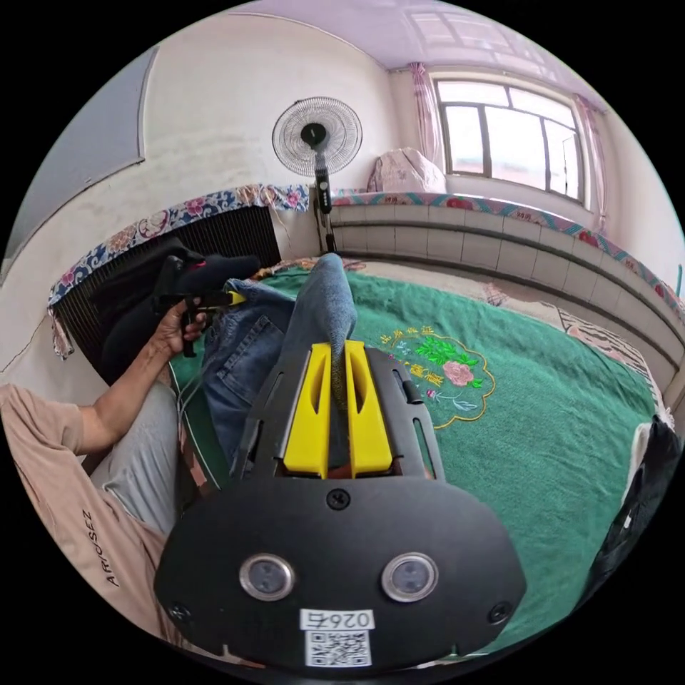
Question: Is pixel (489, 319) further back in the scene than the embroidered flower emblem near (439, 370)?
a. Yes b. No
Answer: a.

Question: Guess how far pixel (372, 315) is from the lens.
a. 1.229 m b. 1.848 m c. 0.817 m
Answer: c.

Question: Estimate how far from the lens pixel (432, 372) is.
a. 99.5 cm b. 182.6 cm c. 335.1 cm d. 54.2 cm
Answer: d.

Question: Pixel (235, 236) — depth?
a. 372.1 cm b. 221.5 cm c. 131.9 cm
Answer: c.

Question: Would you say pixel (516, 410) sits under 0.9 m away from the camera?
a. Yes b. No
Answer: a.

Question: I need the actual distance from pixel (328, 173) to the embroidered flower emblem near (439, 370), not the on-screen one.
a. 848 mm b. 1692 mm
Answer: b.

